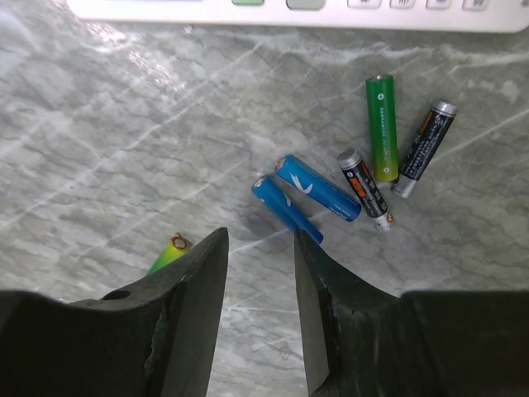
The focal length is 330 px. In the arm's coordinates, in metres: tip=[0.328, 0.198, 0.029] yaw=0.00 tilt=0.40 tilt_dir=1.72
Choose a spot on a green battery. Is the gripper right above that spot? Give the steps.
Green battery: pixel (378, 86)
Spot straight below the gripper: (262, 218)
Error right in the picture ≈ 0.046 m
Error up in the picture ≈ 0.066 m
Picture right, in the arm's axes = (cos(yaw), sin(yaw)) = (cos(0.00), sin(0.00)) = (1.000, 0.000)
Picture up, in the arm's axes = (-sin(yaw), cos(yaw)) = (0.000, 1.000)
Move = error right × picture right + error up × picture up = 0.046 × (1.000, 0.000) + 0.066 × (0.000, 1.000) = (0.046, 0.066) m
Target = tip + move = (0.328, 0.198) + (0.046, 0.066) = (0.374, 0.264) m
Distance to move = √(0.046² + 0.066²) = 0.080 m
Lined up (within 0.02 m)? 0.080 ≥ 0.02, so no
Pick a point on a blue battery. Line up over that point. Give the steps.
Blue battery: pixel (291, 169)
Spot straight below the gripper: (262, 218)
Error right in the picture ≈ 0.014 m
Error up in the picture ≈ 0.031 m
Picture right, in the arm's axes = (cos(yaw), sin(yaw)) = (cos(0.00), sin(0.00)) = (1.000, 0.000)
Picture up, in the arm's axes = (-sin(yaw), cos(yaw)) = (0.000, 1.000)
Move = error right × picture right + error up × picture up = 0.014 × (1.000, 0.000) + 0.031 × (0.000, 1.000) = (0.014, 0.031) m
Target = tip + move = (0.328, 0.198) + (0.014, 0.031) = (0.342, 0.229) m
Distance to move = √(0.014² + 0.031²) = 0.034 m
Lined up already (within 0.02 m)? 0.034 ≥ 0.02, so no
